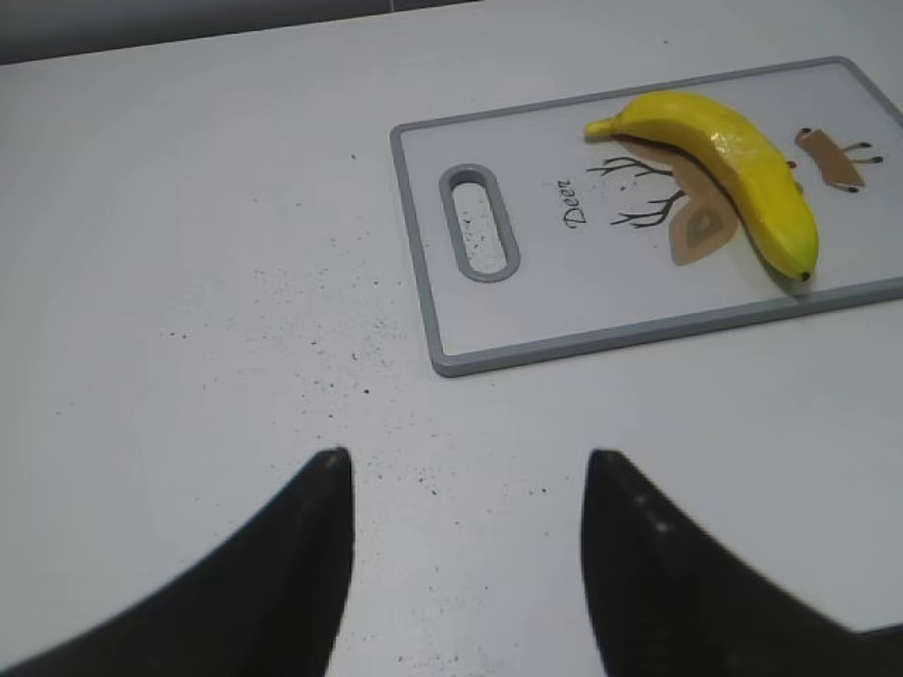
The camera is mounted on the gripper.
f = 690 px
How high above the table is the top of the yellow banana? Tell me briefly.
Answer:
Its top is 4cm up.
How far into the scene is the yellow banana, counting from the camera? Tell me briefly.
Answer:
Somewhere near 41cm.
